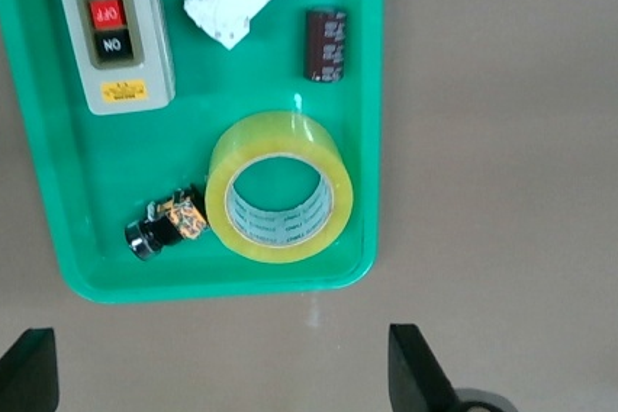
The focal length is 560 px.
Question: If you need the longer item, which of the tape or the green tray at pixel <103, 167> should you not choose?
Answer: The tape

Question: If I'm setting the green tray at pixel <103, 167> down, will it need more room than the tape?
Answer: Yes

